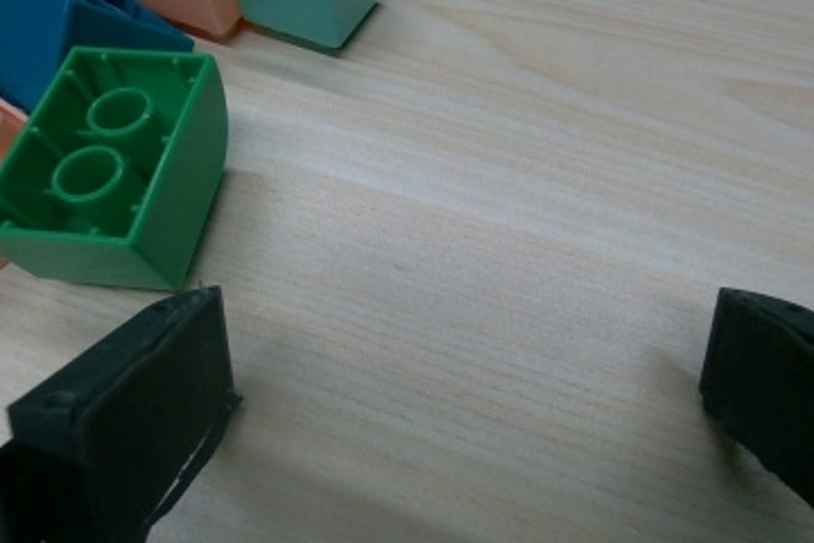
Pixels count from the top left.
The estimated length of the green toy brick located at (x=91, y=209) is 5 cm.
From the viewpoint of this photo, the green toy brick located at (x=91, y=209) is 9 cm away.
